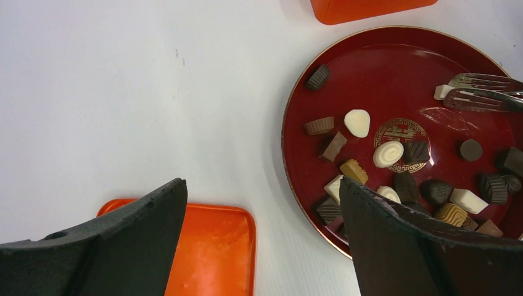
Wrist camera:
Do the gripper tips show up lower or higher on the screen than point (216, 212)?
Higher

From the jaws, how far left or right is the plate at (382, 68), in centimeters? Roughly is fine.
Right: 16 centimeters

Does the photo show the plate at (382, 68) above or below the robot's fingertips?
Above

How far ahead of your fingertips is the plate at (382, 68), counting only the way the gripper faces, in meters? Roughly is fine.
0.22 meters

